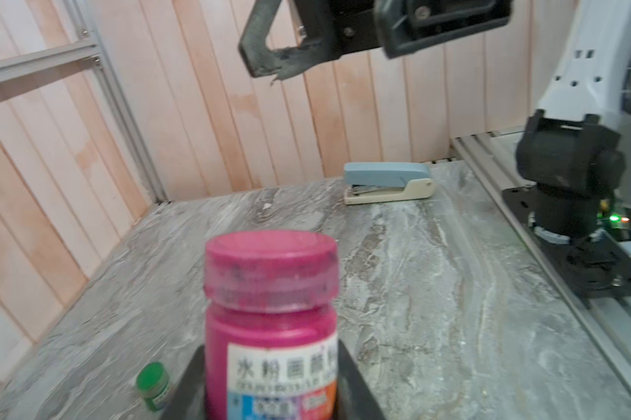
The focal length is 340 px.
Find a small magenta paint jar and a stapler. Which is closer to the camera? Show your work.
Small magenta paint jar: at (265, 406), depth ≈ 6.6 cm
Stapler: at (382, 182), depth ≈ 55.5 cm
Depths: 6.6 < 55.5
Closer to the camera: small magenta paint jar
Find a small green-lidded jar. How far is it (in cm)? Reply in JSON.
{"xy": [153, 381], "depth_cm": 36.8}
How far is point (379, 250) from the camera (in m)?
0.490
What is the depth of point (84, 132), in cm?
68.7
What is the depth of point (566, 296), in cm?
35.7
